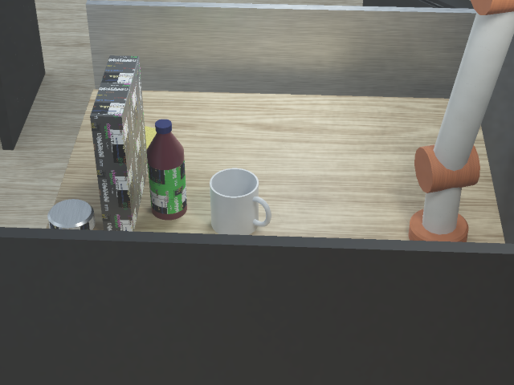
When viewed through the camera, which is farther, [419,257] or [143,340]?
[143,340]

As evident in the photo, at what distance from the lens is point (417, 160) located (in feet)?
6.03

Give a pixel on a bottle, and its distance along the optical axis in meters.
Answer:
(166,173), 1.904 meters

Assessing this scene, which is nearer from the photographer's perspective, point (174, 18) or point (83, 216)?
point (83, 216)

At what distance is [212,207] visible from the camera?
1918 millimetres

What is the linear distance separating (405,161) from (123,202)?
1.940ft

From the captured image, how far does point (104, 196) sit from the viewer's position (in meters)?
1.89

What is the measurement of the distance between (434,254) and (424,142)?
89.1 centimetres

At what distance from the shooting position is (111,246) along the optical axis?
4.362 ft

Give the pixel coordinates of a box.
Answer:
[120, 143]

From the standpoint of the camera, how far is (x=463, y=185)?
1.82m

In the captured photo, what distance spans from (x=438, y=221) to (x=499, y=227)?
156mm

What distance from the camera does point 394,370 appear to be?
1.44 m

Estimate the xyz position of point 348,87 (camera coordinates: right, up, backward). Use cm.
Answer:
(20.7, 24.0, -237.9)

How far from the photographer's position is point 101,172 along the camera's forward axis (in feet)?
6.09

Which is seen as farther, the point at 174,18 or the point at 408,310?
the point at 174,18

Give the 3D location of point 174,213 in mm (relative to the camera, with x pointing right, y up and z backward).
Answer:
(-155, -40, -1965)

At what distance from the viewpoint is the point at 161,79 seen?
239.5 cm

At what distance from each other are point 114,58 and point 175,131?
0.31 metres
